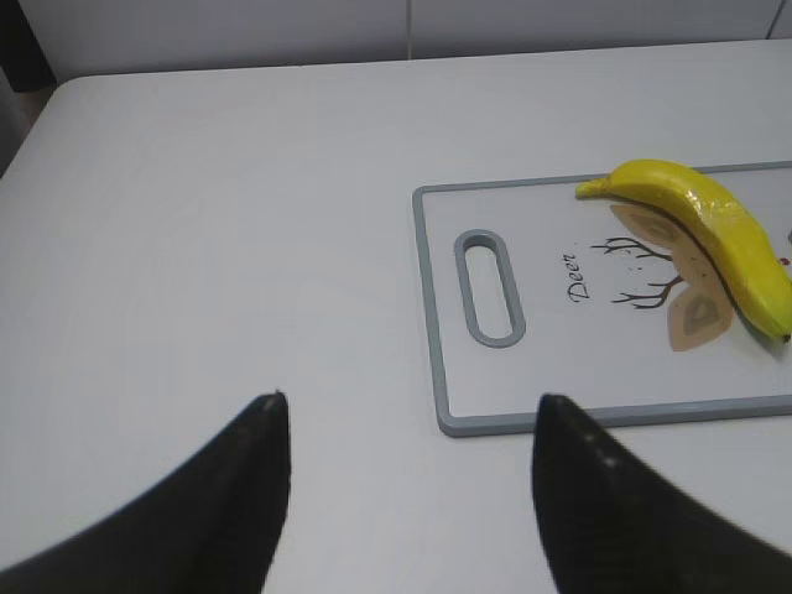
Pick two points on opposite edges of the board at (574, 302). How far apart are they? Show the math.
Real span ≈ 20.9 cm
Opposite edges: (426, 313), (726, 291)
Span in pixels = √((726 − 426)² + (313 − 291)²) = 301 px
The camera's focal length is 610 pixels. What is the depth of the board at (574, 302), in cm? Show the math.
Distance from the camera = focal length × real span / span in pixels = 610 × 20.9 / 301 = 42.4 cm
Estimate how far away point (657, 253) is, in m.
0.454
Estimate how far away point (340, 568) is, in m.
0.323
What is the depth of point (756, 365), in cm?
38.7
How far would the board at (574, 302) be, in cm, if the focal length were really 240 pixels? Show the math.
Distance from the camera = focal length × real span / span in pixels = 240 × 20.9 / 301 = 16.7 cm
